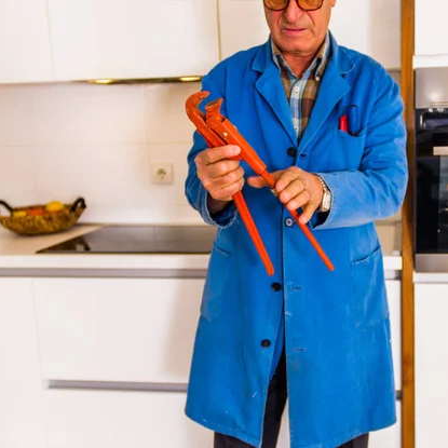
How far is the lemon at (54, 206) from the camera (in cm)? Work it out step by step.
Opposite edges: (44, 207), (64, 205)
Actual size: about 6.2 cm
Size in pixels = sqrt((64 - 44)^2 + (207 - 205)^2) = 20 px
Focal length: about 590 px
Distance = focal length * actual size / size in pixels = 590 * 6.2 / 20 = 182.9 cm
